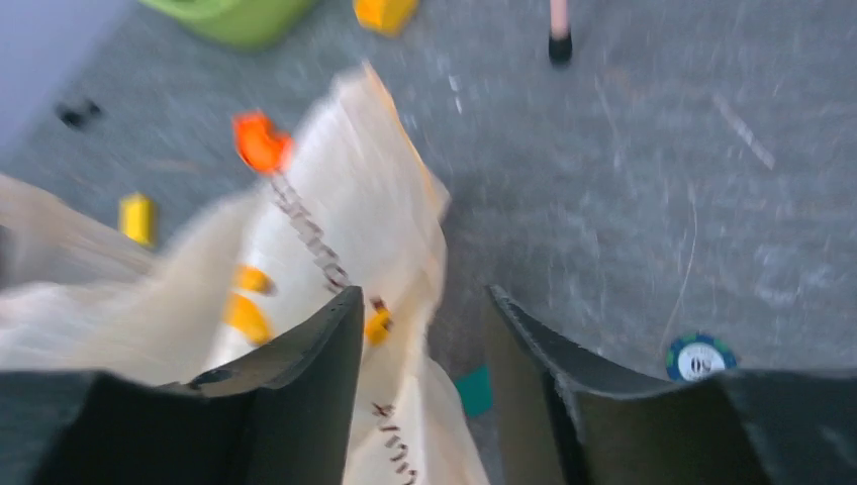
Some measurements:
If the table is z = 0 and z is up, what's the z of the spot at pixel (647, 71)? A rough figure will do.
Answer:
It's 0 centimetres up.
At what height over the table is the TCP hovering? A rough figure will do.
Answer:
The drop is 18 centimetres.
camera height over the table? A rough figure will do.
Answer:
The camera is at 32 centimetres.
